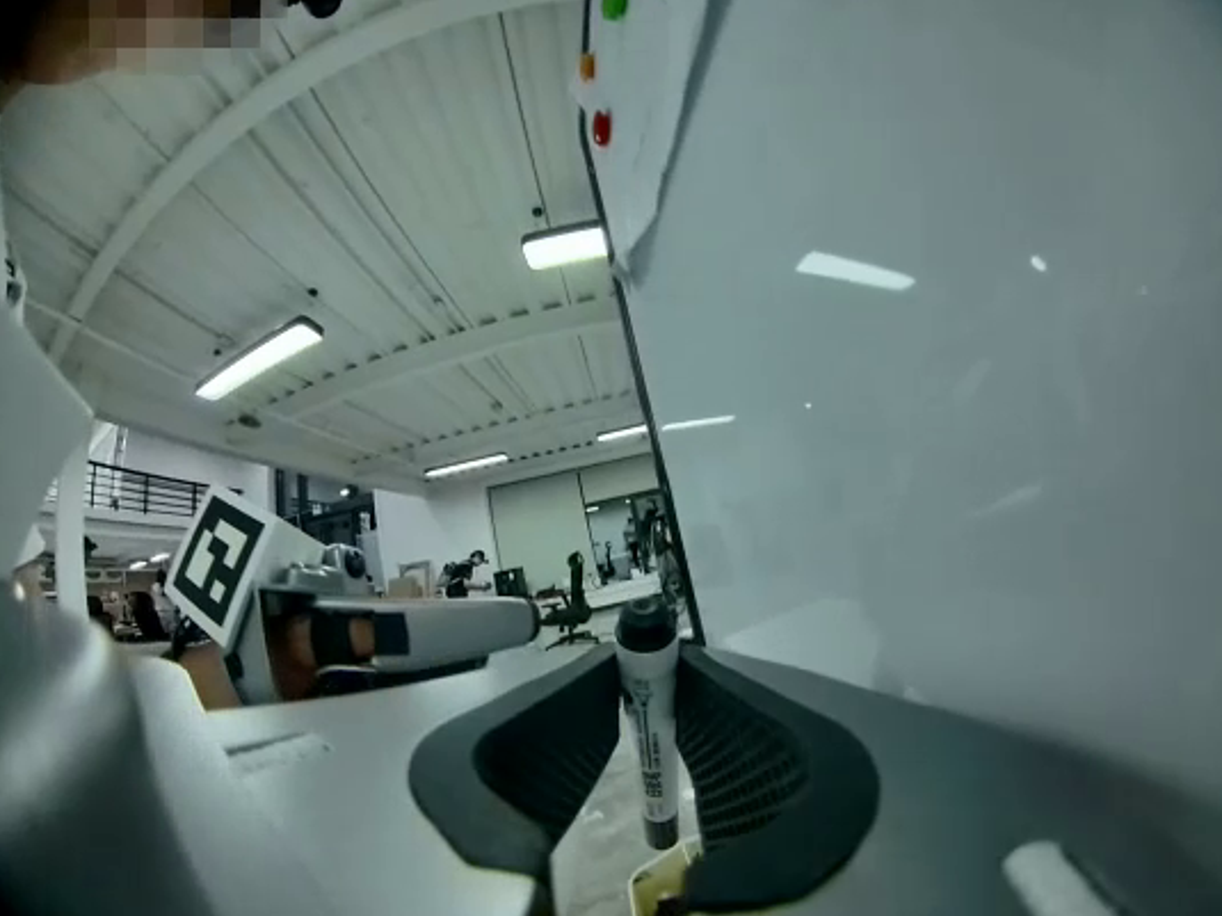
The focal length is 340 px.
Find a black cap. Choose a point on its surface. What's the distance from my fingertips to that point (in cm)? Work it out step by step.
Where the fingertips would meet: pixel (640, 642), depth ≈ 10.7 cm
Black cap: pixel (645, 627), depth ≈ 9.2 cm
Forward = object depth - fingertip depth = 9.2 - 10.7 = -1.5 cm
Right of the fingertips ≈ 0.2 cm
Down from the fingertips ≈ -1.2 cm
Straight-line distance = √(forward² + right² + down²) = √((-1.5)² + 0.2² + (-1.2)²) = 1.9 cm
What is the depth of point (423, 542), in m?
3.763
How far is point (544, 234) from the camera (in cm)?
131.2
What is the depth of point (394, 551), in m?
3.739
